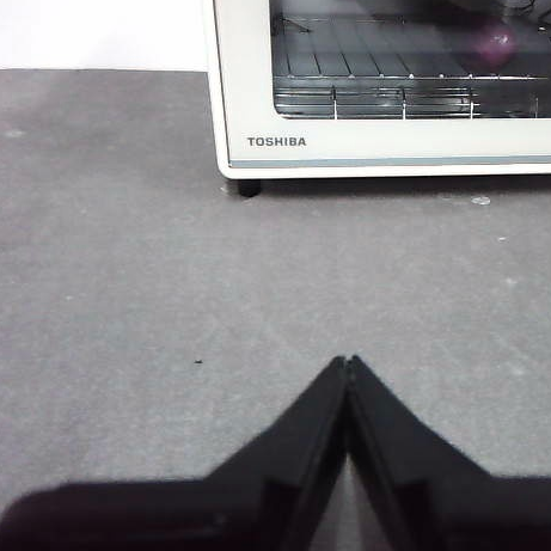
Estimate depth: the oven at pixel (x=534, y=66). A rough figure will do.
384 millimeters
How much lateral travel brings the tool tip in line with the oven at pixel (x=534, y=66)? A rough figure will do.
Right by 131 millimeters
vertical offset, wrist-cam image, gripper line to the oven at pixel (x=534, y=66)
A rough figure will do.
Up by 68 millimeters
